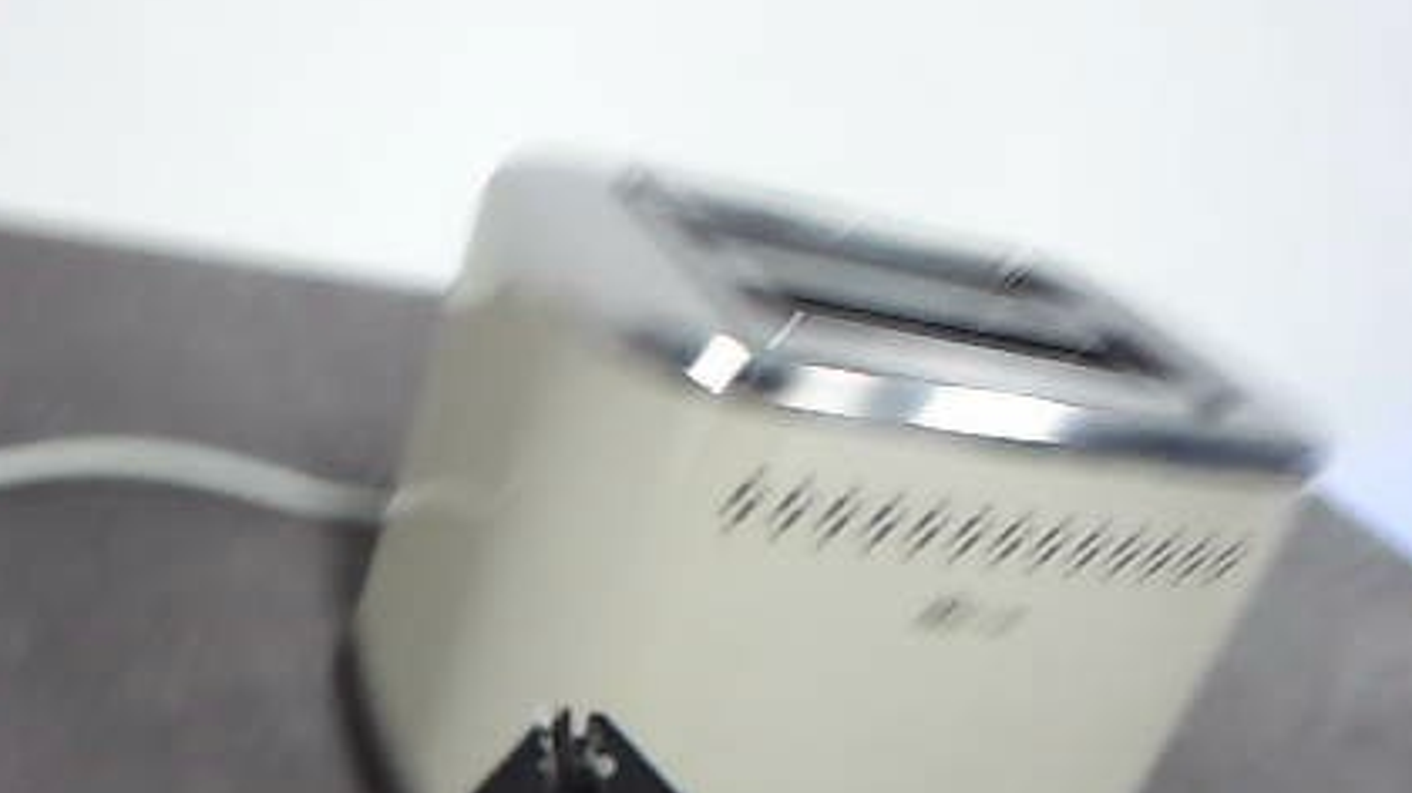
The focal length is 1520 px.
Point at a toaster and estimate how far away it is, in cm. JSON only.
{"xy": [895, 532], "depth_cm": 38.4}
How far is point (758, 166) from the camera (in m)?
0.920
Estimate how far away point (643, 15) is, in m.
0.845
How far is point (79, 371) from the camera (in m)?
0.649
